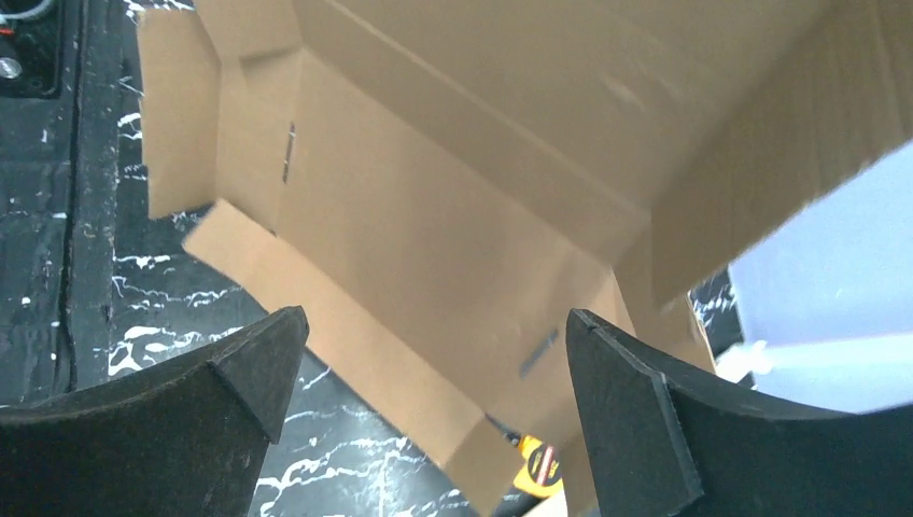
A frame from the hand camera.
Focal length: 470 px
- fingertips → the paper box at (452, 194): 18 centimetres
